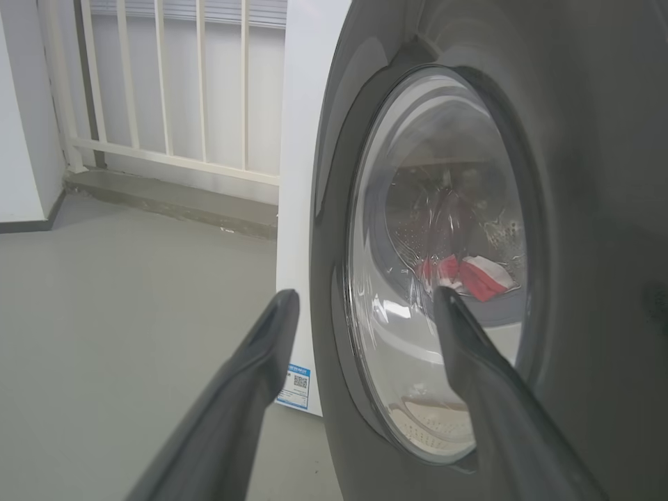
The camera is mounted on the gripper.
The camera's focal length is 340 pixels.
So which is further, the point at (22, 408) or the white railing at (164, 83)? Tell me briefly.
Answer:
Farther: the white railing at (164, 83)
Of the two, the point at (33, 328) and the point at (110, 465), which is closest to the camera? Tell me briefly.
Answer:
The point at (110, 465), it seems.
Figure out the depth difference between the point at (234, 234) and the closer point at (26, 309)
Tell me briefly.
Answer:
About 22.1 inches.
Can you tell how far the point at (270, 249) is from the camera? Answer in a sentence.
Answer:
I'd say 56.4 inches.
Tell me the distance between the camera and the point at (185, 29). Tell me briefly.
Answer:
Approximately 52.4 inches.
